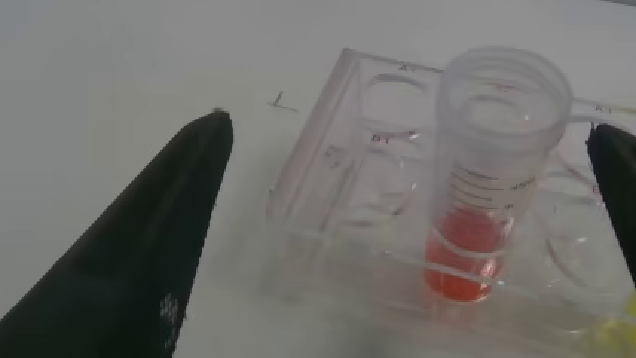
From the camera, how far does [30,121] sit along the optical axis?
0.956 ft

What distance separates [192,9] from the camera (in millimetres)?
340

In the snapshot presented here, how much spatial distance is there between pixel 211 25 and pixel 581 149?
0.244 meters

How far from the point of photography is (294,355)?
0.199 m

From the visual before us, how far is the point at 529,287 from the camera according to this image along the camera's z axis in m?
0.198

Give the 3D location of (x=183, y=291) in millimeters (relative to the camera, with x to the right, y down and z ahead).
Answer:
(-25, 21, 95)

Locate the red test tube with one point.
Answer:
[495, 173]

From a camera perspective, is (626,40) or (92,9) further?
(92,9)

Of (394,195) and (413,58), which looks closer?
(394,195)

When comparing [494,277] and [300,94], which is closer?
[494,277]

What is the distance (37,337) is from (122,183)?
200mm

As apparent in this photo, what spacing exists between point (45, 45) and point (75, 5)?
4.3 cm

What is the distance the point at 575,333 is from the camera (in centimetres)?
18.6

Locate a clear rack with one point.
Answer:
(342, 186)

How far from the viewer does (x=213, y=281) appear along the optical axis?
0.729 ft

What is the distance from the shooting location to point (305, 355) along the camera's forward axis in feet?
0.653

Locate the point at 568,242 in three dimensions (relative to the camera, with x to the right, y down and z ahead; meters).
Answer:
(0.109, 0.028, 0.201)

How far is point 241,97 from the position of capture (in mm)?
287

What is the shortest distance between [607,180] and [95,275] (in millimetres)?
104
